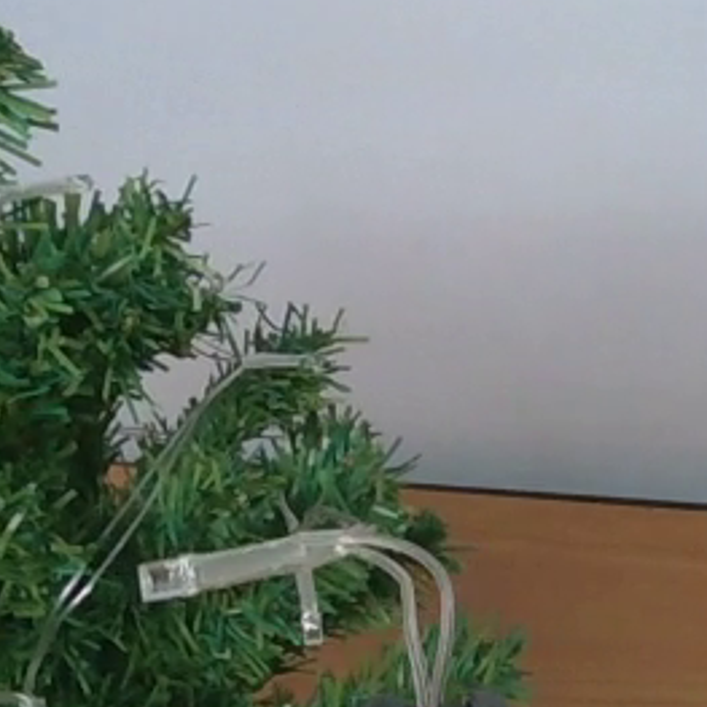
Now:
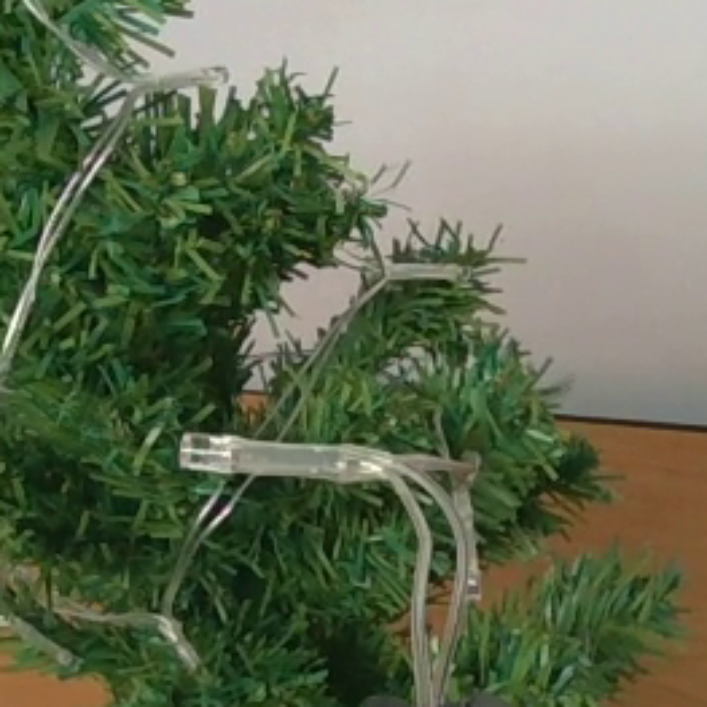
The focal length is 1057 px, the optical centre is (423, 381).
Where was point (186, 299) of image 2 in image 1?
[50, 390]
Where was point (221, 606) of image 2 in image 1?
[84, 680]
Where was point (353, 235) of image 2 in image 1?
[210, 329]
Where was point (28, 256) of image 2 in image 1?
out of view
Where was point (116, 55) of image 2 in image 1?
out of view
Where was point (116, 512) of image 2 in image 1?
out of view
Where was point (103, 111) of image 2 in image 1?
out of view
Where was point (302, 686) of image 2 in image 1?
out of view
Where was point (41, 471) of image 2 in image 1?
out of view
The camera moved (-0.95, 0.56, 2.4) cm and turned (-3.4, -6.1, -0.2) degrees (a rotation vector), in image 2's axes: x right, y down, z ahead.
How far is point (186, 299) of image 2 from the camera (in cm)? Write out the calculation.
Match in image 1: (50, 390)
Lens distortion: small
Without the rotation = (50, 390) rotated by (3.4, 6.1, 0.2) degrees = (172, 327)
Disparity in y = 327 - 299 = 28 px
Pixels from centre = 327 - 381 = -54 px
Depth = (focal length * move down - pixels from centre * move ahead) / disparity = (1057 * 0.56 - (-54) * 2.4) / 28 = (591.92 - (-129.6)) / 28 = 721.52 / 28 = 25.8 cm
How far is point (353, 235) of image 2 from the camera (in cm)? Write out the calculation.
Match in image 1: (210, 329)
Lens distortion: small
Without the rotation = (210, 329) rotated by (3.4, 6.1, 0.2) degrees = (325, 267)
Disparity in y = 267 - 235 = 32 px
Pixels from centre = 267 - 381 = -114 px
Depth = (focal length * move down - pixels from centre * move ahead) / disparity = (1057 * 0.56 - (-114) * 2.4) / 32 = (591.92 - (-273.6)) / 32 = 865.52 / 32 = 27.0 cm
